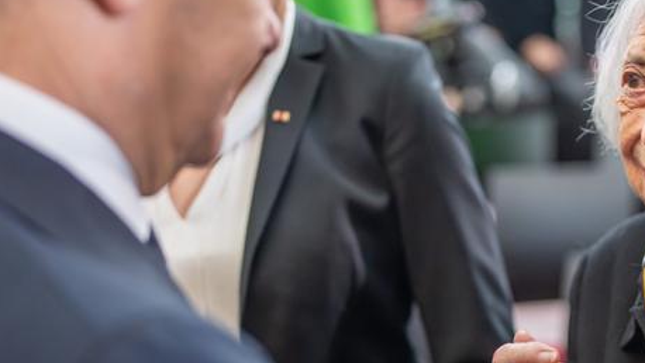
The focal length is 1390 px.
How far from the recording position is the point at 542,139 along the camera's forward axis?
5.61m

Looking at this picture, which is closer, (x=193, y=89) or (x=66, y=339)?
(x=66, y=339)

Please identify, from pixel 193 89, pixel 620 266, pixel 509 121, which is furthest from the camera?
pixel 509 121

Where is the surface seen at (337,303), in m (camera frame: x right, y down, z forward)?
(0.02, 0.19, 2.20)

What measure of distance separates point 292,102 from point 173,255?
31 cm

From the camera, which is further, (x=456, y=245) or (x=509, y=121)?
(x=509, y=121)

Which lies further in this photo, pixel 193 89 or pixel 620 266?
pixel 620 266

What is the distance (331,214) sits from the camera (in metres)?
2.21

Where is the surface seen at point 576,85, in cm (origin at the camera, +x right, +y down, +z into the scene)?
(139, -53, 752)

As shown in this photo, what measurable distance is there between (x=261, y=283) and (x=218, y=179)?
0.19 m

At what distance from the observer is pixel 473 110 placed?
6034 mm

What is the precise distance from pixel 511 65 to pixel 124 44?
213 inches

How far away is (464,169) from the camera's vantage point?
229cm

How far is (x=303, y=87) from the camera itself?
7.46ft

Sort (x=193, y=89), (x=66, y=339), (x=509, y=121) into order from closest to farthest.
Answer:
(x=66, y=339) < (x=193, y=89) < (x=509, y=121)

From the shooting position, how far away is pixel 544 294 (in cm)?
388

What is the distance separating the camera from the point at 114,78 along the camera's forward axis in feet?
3.46

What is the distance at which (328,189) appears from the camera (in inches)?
87.4

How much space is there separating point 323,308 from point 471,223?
287 millimetres

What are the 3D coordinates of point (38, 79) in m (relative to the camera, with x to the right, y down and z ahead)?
(-0.21, -0.07, 1.05)

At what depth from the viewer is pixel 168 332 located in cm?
93

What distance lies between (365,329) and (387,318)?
5 cm

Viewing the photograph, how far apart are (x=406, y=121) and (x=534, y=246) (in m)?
1.72
